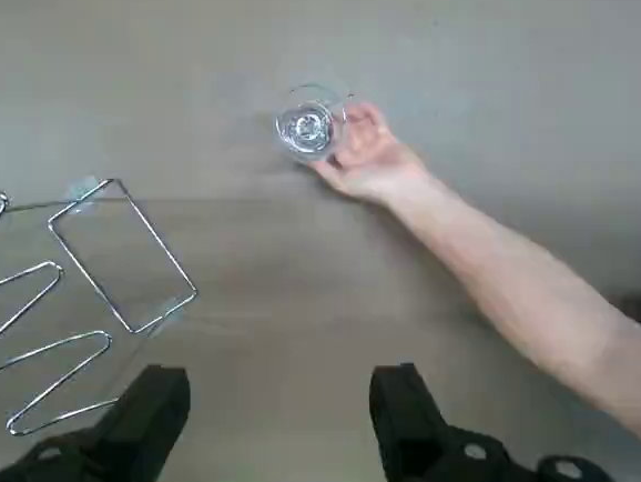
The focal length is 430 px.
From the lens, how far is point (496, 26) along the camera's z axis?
1.824 feet

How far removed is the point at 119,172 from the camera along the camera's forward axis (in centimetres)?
57.2

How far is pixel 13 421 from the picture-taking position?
638 mm

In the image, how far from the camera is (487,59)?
0.564m

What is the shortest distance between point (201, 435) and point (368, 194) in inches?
18.01

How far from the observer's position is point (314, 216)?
0.596 meters

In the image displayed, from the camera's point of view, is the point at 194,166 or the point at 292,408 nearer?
the point at 194,166

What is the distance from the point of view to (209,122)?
565 millimetres

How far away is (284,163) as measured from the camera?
0.580m

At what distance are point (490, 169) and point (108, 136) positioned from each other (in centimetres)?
52.1

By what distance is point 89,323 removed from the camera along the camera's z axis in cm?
61.2

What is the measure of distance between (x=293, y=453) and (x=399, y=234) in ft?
1.253

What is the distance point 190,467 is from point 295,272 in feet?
1.175

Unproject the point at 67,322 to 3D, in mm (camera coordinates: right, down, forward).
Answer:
(-368, 118, 611)

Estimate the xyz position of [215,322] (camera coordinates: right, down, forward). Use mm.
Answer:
(-153, 119, 622)

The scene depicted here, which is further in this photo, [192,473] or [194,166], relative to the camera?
[192,473]

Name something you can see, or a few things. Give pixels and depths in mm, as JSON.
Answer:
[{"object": "holder", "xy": [43, 292], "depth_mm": 599}, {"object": "counter", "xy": [285, 20], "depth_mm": 544}]

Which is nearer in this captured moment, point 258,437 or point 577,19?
point 577,19
